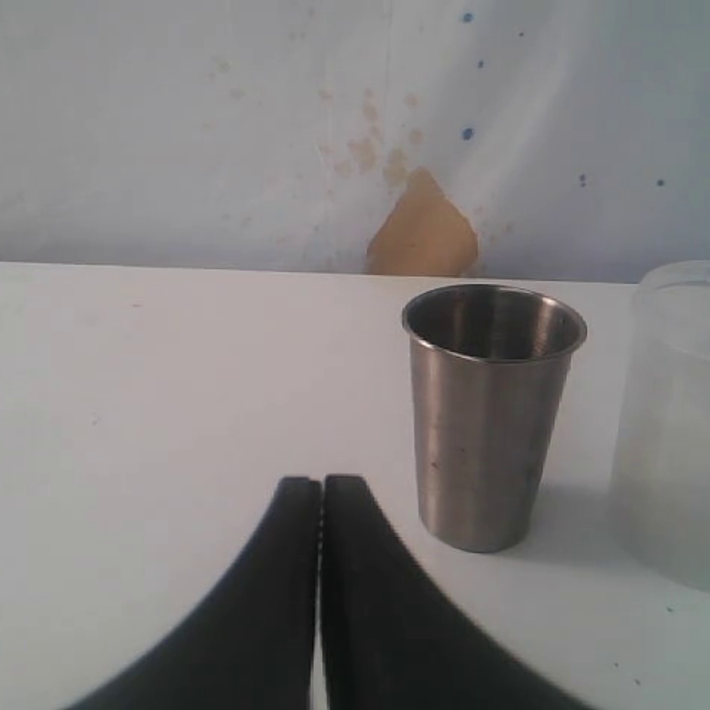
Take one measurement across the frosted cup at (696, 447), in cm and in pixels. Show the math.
True span ≈ 16.3 cm
Edges: (696, 262), (696, 586)
Apparent span = 586 - 262 = 324 px
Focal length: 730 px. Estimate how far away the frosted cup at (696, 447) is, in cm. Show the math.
Distance = focal length · true span / apparent span = 730 · 16.3 / 324 = 36.7 cm
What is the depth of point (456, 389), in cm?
33.5
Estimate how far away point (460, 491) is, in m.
0.368
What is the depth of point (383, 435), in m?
0.482
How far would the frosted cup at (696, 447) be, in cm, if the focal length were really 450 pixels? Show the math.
Distance = focal length · true span / apparent span = 450 · 16.3 / 324 = 22.6 cm
